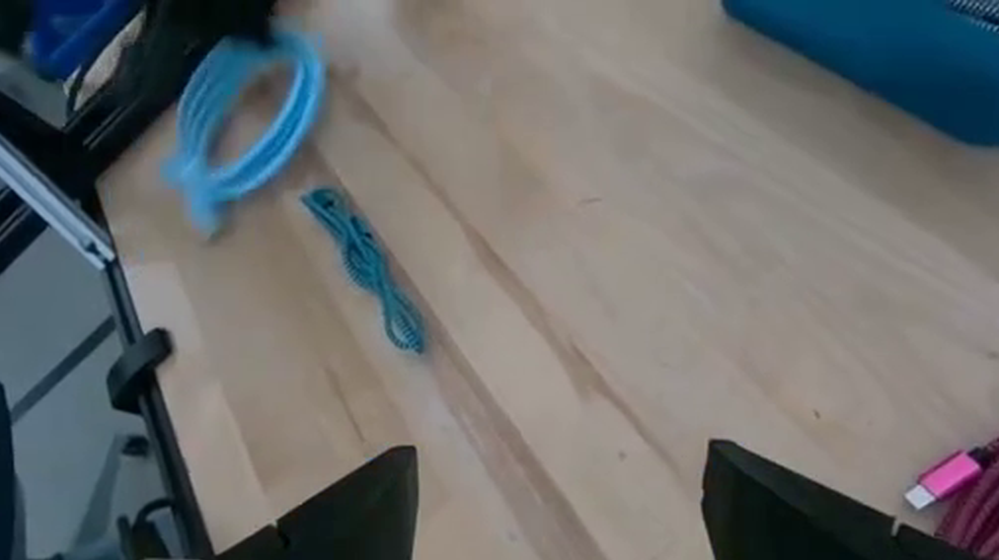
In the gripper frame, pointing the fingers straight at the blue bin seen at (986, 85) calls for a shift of 0.171 m right and 0.068 m up.
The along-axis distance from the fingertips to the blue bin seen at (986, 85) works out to 0.160 m.
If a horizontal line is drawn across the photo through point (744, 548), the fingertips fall above it.
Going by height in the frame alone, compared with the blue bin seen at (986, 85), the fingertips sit lower.
